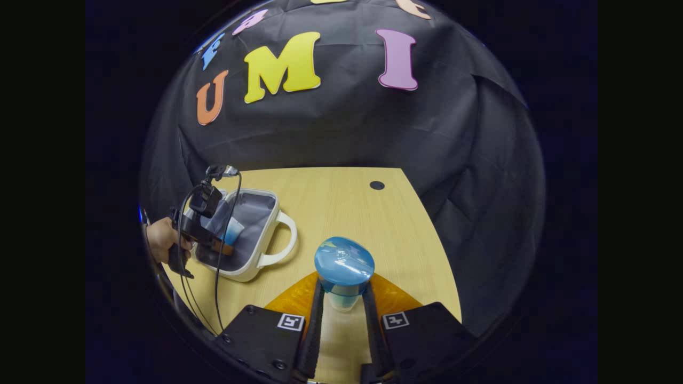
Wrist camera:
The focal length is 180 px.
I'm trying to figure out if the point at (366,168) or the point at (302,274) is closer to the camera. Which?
The point at (302,274).
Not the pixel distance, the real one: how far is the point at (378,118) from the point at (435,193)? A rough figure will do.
56 cm.
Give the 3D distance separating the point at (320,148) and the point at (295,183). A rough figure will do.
20 cm.
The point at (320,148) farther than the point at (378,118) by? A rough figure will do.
11 cm.
